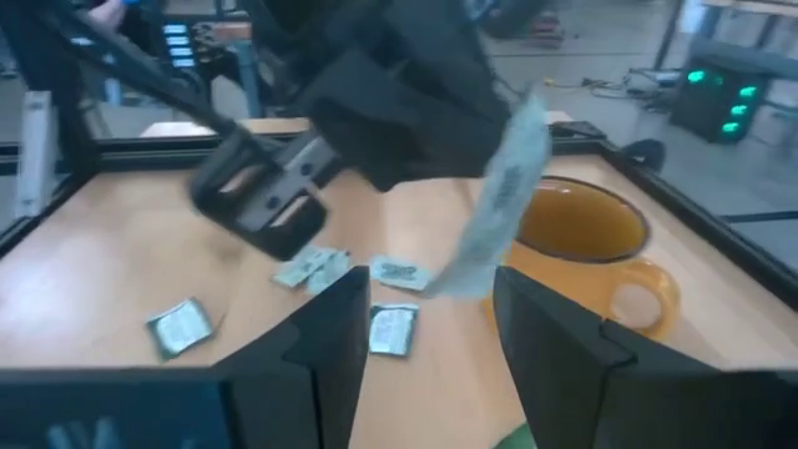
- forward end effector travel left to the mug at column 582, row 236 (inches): 8.0
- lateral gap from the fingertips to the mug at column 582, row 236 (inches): right: 5.4
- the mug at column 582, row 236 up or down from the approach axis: down
